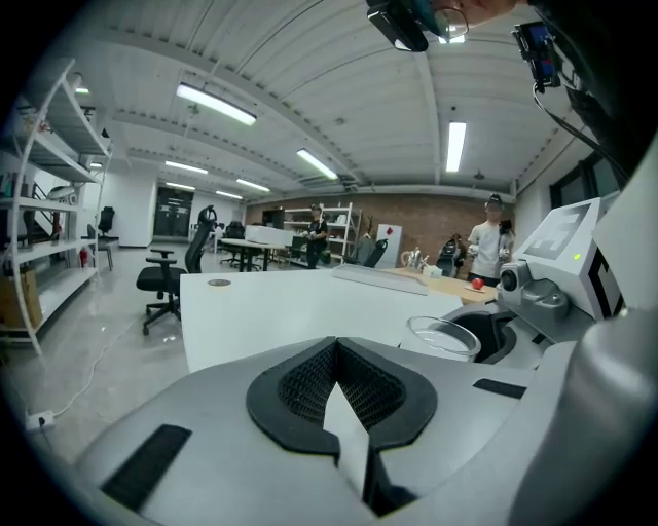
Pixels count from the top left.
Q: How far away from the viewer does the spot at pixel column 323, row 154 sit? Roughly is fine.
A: 291 cm
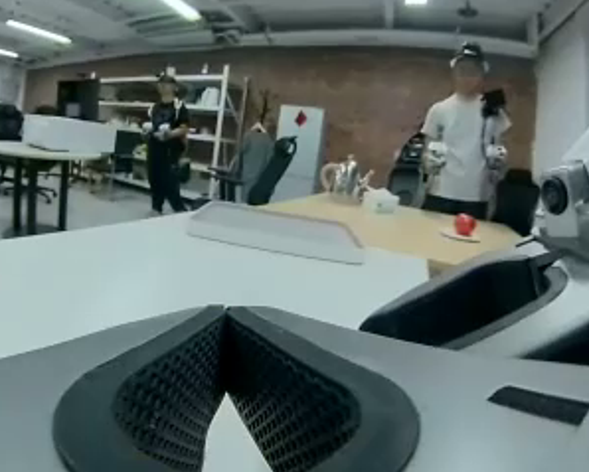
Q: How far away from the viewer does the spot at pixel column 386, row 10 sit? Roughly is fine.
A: 278 cm
